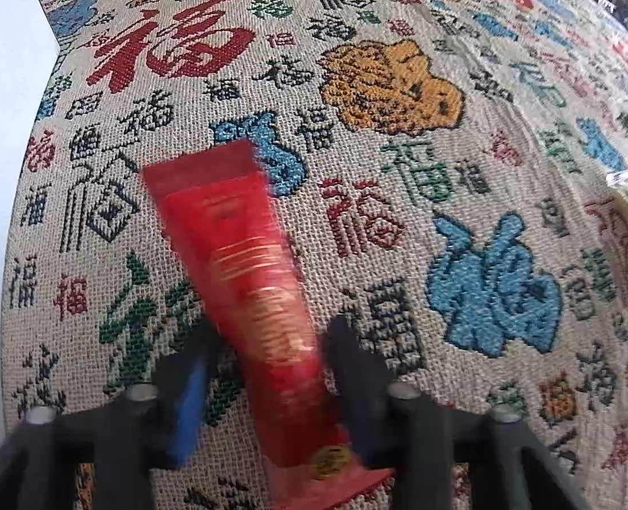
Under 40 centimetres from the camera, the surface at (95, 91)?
Yes
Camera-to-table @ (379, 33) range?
About 20.7 centimetres
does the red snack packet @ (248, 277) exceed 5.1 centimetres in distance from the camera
Yes
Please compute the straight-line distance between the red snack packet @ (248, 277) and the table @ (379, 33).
About 20.7 centimetres
